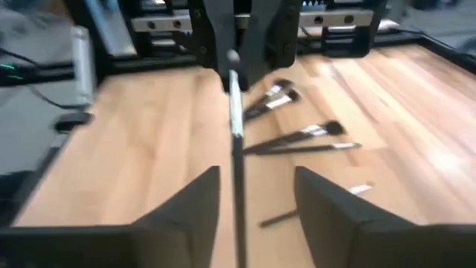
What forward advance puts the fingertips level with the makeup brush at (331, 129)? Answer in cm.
Around 24.0cm.
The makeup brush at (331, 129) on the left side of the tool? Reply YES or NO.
NO.
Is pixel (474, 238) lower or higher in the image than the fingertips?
Lower.
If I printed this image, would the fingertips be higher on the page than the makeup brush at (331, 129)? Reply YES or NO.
NO.
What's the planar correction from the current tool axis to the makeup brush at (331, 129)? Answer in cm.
Right: 12.9cm; down: 6.1cm.
